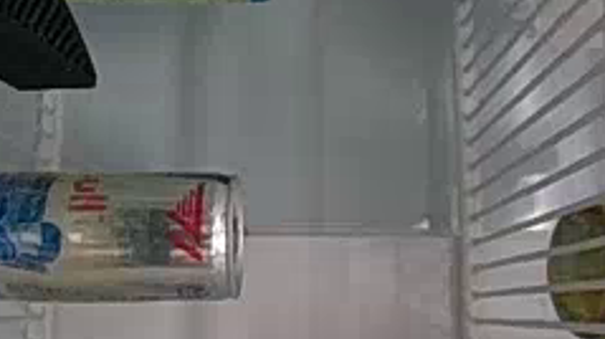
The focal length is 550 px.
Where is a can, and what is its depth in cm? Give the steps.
Pixel: (64, 239)
Edges: (59, 175), (59, 299)
Apparent span = 299 − 175 = 124 px
Actual span ≈ 4.8 cm
Depth = focal length × actual span / apparent span = 550 × 4.8 / 124 = 21.3 cm
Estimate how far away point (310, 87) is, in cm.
38.8
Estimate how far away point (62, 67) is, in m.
0.17
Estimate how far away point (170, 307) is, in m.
0.36
